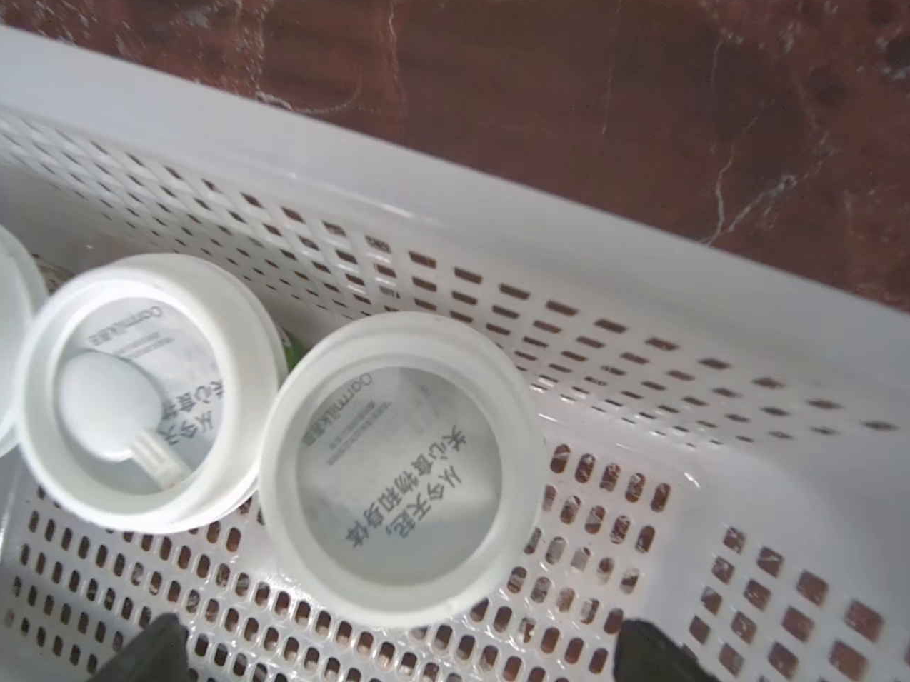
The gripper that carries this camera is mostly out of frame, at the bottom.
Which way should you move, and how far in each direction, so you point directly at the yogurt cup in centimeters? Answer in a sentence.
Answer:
Depth aside, aligning with the yogurt cup needs a move of 0.3 cm to the left and 1.2 cm up.
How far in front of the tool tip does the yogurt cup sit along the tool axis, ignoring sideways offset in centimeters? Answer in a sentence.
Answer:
Depth-wise, along the approach, the yogurt cup lies in front of the fingers by 3.6 cm.
